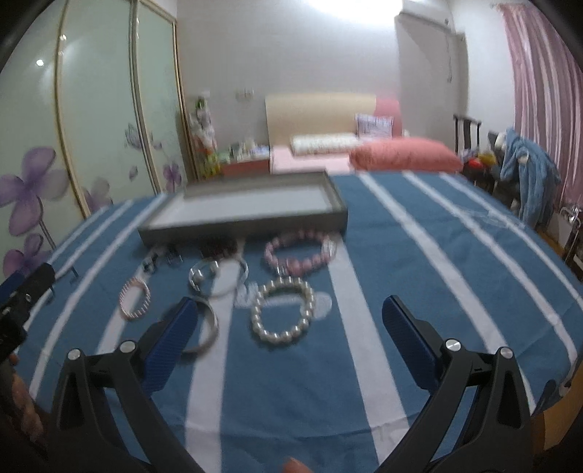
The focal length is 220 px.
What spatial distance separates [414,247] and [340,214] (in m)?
0.11

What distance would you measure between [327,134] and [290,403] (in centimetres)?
236.3

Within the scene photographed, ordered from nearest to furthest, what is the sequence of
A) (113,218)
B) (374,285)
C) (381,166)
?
(374,285) → (113,218) → (381,166)

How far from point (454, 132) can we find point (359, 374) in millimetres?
3303

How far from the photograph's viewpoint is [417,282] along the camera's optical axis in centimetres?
21.3

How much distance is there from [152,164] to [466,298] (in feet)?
6.07

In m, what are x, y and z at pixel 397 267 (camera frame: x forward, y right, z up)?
(0.237, 0.123, -0.035)

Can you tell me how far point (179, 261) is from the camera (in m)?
0.28

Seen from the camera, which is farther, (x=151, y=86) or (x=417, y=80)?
(x=417, y=80)

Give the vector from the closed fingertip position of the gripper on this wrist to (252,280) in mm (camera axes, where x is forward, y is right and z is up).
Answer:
(111, -43, -11)

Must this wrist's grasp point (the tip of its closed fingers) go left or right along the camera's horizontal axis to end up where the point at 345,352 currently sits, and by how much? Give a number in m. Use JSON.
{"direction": "right", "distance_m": 0.043}

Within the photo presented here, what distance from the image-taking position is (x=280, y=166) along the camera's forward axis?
1662 mm

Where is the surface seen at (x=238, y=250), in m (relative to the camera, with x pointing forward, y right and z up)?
(0.291, -0.069, -0.017)

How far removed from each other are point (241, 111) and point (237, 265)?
7.354ft

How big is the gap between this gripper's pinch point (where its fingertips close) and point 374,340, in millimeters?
93

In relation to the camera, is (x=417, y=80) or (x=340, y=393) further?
(x=417, y=80)

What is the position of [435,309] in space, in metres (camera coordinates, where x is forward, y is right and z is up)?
(0.179, 0.143, -0.071)

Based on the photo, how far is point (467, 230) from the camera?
283 mm

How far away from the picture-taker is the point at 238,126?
209.0 cm

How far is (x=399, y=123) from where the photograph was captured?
6.728 ft

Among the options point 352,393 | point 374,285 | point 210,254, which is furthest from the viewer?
point 210,254

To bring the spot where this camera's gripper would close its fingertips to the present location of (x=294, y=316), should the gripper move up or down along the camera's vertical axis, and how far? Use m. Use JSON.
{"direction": "down", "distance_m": 0.036}

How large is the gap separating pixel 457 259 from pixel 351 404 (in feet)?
0.74

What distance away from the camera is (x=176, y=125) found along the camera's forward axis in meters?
1.80

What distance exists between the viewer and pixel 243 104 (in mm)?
1977

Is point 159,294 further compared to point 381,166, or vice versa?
point 381,166

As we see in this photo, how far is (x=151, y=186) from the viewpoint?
144.6 centimetres
